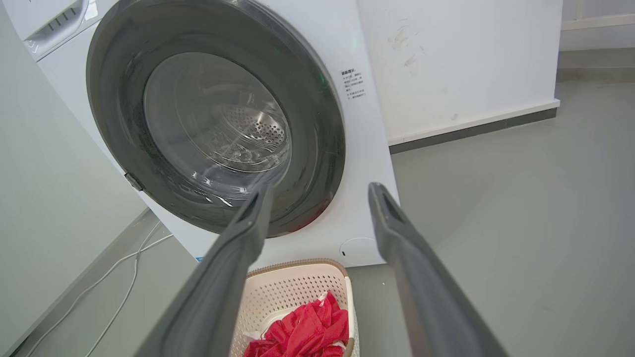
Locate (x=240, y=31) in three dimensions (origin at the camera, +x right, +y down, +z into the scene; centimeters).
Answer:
(-10.0, -19.7, 32.9)

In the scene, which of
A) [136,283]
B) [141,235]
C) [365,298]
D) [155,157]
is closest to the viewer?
[155,157]

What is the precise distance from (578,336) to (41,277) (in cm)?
166.6

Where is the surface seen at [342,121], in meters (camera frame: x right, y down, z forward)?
(0.042, -0.086, 0.378)

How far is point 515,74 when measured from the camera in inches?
34.38

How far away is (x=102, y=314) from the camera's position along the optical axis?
35.98 inches

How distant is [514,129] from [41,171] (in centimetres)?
194.5

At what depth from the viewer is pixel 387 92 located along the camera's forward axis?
969 millimetres

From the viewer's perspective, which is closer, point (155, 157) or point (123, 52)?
point (123, 52)

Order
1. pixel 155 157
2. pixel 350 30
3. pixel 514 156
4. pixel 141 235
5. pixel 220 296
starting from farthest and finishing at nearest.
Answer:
pixel 141 235
pixel 514 156
pixel 155 157
pixel 350 30
pixel 220 296

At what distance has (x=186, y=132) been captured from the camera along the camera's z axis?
1.766ft

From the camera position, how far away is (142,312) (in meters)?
0.850

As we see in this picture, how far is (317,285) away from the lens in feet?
2.018

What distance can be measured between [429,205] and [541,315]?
15.43 inches

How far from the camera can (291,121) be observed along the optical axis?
0.413 metres

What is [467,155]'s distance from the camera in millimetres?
937

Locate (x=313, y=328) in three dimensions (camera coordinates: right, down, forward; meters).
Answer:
(-0.003, 0.313, 0.502)

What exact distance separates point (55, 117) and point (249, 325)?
4.080 feet

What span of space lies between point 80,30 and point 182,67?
187 millimetres

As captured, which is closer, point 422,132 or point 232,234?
point 232,234

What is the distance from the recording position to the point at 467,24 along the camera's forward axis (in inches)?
31.93

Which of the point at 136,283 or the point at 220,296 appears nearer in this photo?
the point at 220,296

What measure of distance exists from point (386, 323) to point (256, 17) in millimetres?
646
